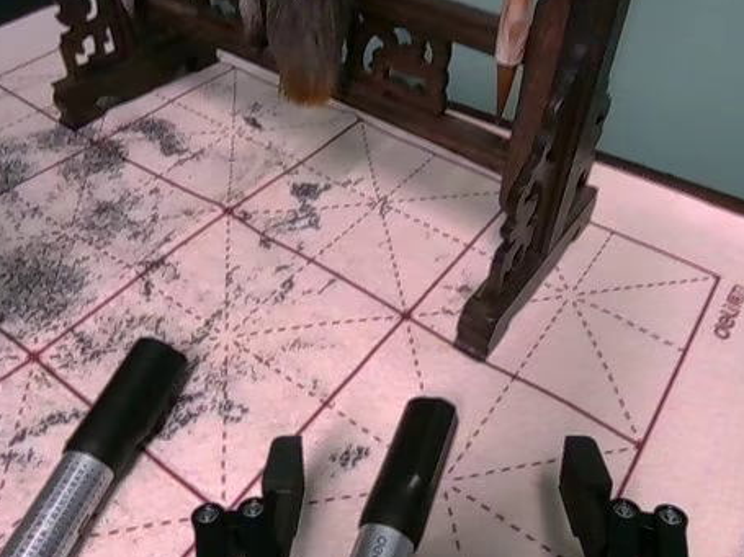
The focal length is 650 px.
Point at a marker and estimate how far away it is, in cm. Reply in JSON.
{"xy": [143, 387], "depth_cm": 21.6}
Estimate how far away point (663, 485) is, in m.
0.214
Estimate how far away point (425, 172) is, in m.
0.331
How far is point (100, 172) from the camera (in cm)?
32.3
